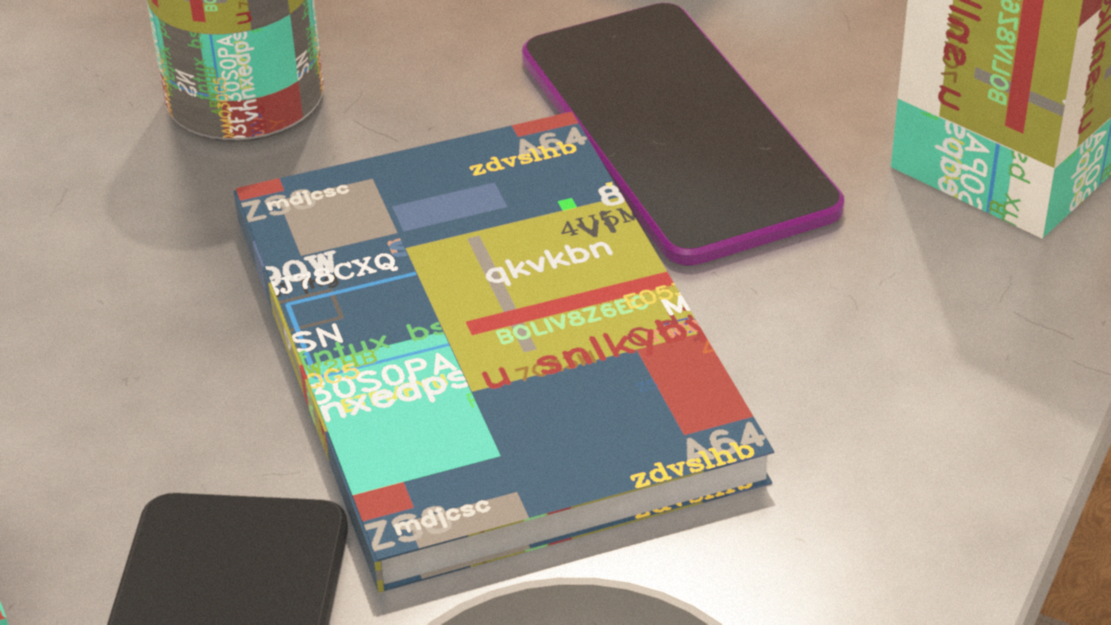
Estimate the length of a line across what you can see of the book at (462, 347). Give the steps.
Actual size ≈ 14.1 cm
Edge pixels: (302, 391), (677, 288)
Size in pixels = √((677 - 302)² + (391 - 288)²) = 389 px
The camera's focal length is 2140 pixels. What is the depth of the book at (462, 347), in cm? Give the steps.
Distance = focal length × actual size / size in pixels = 2140 × 14.1 / 389 = 77.6 cm
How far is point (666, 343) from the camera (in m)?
0.757
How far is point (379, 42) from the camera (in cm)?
92.6
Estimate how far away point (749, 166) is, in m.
0.843
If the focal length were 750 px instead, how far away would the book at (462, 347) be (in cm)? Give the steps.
Distance = focal length × actual size / size in pixels = 750 × 14.1 / 389 = 27.2 cm
